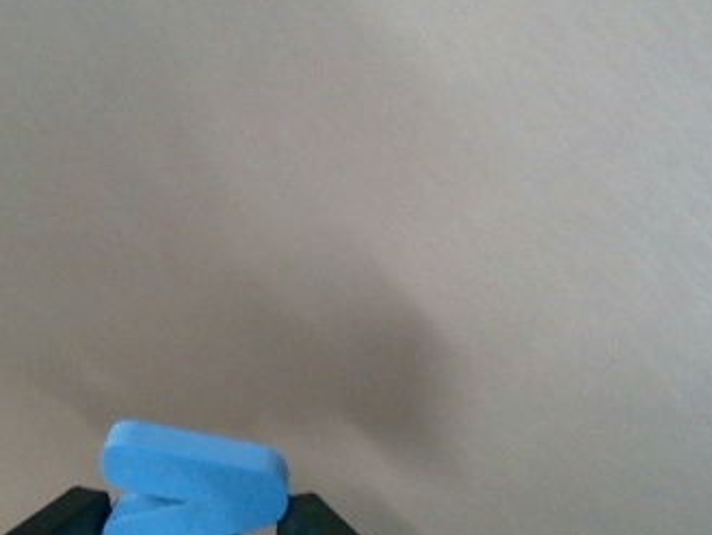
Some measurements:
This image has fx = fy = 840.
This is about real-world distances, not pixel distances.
Question: Straight-line distance, the spot at pixel x=249, y=358 to the spot at pixel x=189, y=48?
Answer: 7.1 centimetres

Question: How much distance lies between the spot at pixel x=607, y=128 and the spot at pixel x=340, y=261, point to point?
Answer: 6.0 centimetres

Question: From the camera, how far is the spot at pixel x=189, y=48?
Answer: 17.9 centimetres

Question: Find the real distance, not the image one, between the spot at pixel x=425, y=388 and the spot at pixel x=498, y=152.
Answer: 5.3 centimetres

Question: What's the camera's distance to the spot at pixel x=498, y=152?
Answer: 17.5 centimetres

Question: distance camera the spot at pixel x=626, y=343
Answer: 18.0 centimetres

Question: Give me the range from the camera to the spot at pixel x=607, y=128.
Answer: 17.2 centimetres

